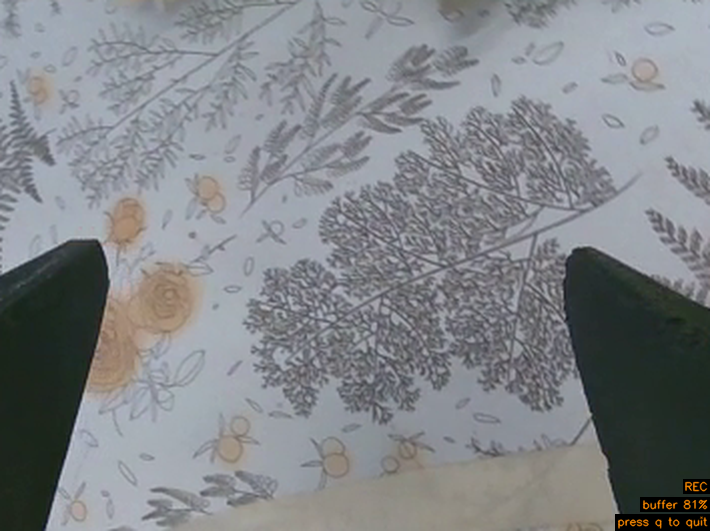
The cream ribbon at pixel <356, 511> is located 0.182 m from the end effector's fingertips.
